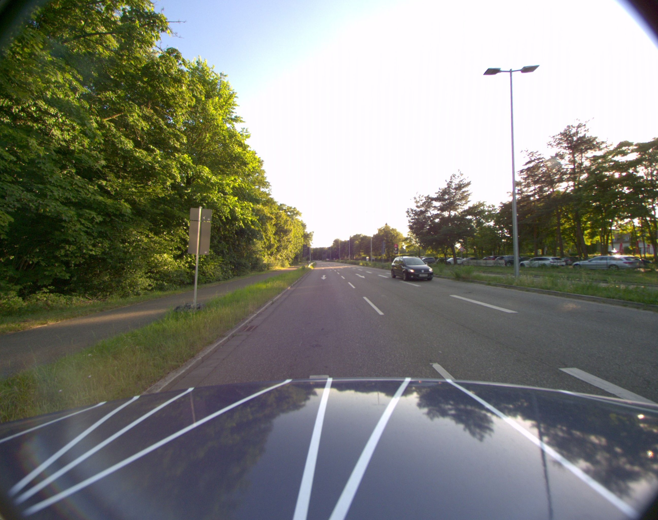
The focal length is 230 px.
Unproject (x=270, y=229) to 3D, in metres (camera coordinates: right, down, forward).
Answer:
(-7.41, -4.09, 28.71)

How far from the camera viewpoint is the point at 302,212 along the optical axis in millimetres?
66078

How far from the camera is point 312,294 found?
1121cm

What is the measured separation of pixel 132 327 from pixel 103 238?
4716 mm

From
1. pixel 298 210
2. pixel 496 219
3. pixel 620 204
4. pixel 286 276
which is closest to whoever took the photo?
pixel 286 276

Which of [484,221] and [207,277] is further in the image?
[484,221]

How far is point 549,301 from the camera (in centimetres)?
789

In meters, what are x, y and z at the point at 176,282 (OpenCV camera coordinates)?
(-7.67, 0.99, 11.54)

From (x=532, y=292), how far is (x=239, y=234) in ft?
55.8

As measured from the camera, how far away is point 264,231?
28282mm

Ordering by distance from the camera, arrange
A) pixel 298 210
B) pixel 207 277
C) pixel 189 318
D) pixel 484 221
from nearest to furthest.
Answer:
pixel 189 318, pixel 207 277, pixel 484 221, pixel 298 210

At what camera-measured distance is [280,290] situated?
1152cm

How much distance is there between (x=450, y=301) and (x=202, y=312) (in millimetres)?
8152

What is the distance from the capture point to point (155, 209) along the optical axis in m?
10.8

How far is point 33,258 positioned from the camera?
6.90m

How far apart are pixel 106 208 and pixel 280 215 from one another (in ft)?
94.6

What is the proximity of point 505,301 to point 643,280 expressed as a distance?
1337cm

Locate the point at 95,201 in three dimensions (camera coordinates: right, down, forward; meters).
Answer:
(-7.95, -2.05, 7.81)

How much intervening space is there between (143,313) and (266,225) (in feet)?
72.7

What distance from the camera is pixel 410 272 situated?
14708 millimetres

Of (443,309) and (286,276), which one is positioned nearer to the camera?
(443,309)

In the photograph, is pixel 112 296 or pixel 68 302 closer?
pixel 68 302

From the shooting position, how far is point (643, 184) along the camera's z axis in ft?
86.5
